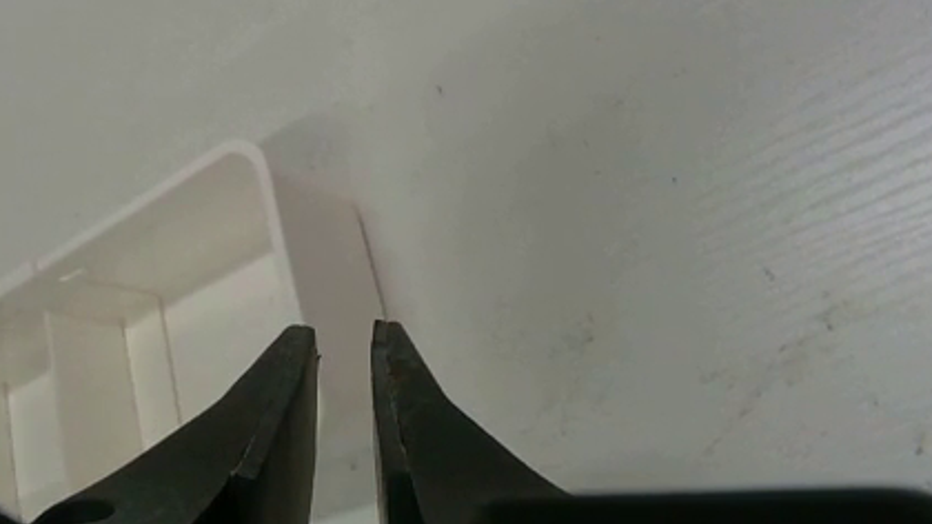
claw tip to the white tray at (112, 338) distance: 23.4 cm
